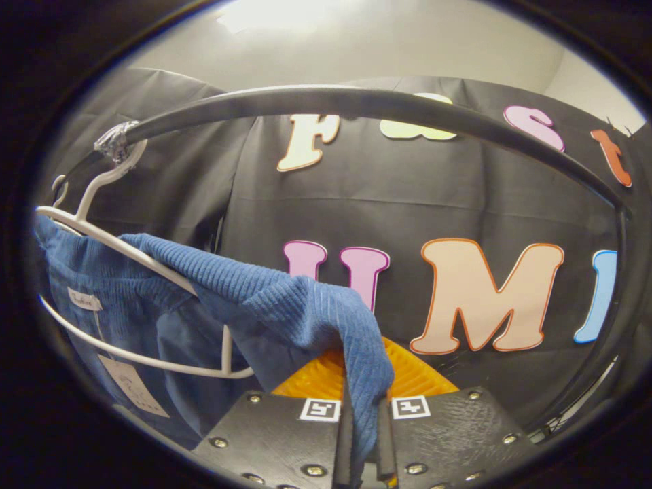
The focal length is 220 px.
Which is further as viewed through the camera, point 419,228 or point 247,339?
point 419,228

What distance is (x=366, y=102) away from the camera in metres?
0.076

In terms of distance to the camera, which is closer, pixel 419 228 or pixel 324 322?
pixel 324 322

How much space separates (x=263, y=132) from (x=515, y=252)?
1033mm

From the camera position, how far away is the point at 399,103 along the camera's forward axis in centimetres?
7.4

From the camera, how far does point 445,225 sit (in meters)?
0.433

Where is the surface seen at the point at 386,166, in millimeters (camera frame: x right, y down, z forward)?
(153, -239, 529)

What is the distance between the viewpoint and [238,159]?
81.9 centimetres

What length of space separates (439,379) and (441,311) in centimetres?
40.0

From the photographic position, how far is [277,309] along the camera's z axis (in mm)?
123

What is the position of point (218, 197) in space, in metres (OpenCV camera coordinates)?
(-0.420, -0.200, 0.746)

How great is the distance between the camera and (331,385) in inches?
3.31

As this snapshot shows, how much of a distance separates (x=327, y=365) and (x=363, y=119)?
0.745m

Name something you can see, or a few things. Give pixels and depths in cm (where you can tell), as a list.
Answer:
- blue garment (279, 299): 12.2 cm
- paper tag (130, 384)
- white hanger (130, 255)
- black rail (360, 102): 7.6 cm

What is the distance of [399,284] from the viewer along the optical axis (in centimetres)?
46.8

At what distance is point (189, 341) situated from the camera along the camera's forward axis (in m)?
0.146

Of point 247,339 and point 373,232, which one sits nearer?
point 247,339

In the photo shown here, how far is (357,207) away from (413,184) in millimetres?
158
